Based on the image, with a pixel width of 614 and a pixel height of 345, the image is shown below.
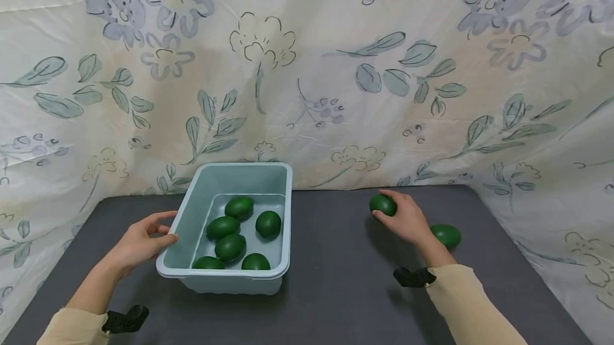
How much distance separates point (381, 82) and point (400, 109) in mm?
78

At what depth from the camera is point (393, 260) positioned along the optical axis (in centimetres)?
60.6

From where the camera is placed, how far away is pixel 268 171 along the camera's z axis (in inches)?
24.57

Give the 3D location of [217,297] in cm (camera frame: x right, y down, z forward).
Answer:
(-17.3, 26.7, 53.6)

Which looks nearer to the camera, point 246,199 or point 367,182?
point 246,199

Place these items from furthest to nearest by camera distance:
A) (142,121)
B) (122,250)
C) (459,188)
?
(459,188) > (142,121) > (122,250)

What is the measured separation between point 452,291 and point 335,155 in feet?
1.187

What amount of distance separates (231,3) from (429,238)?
20.71 inches

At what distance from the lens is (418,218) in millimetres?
521

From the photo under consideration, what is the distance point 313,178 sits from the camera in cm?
71.3

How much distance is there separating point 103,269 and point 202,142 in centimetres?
31.5

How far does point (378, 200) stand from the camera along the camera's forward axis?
0.611 meters

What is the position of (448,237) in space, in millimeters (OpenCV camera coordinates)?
(293, 150, 613)

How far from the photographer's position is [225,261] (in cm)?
56.4

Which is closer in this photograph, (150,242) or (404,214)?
(150,242)

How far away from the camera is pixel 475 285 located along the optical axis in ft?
1.385

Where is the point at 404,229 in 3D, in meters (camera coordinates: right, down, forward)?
(0.172, 0.113, 0.518)

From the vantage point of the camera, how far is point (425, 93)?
0.565 meters

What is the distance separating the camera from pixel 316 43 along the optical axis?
1.520 feet

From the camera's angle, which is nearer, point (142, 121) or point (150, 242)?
point (150, 242)

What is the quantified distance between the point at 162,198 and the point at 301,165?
40.7cm

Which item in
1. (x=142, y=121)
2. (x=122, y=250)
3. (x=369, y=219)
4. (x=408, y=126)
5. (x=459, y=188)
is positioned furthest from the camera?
(x=459, y=188)

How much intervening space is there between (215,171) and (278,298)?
32.2 centimetres
